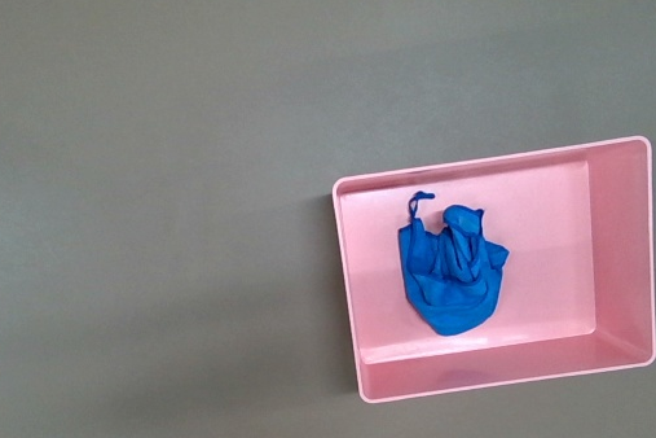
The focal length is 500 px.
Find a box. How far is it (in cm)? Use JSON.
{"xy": [568, 209], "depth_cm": 59.8}
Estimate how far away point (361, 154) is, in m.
0.591
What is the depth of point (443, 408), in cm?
64.4
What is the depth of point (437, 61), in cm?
57.2
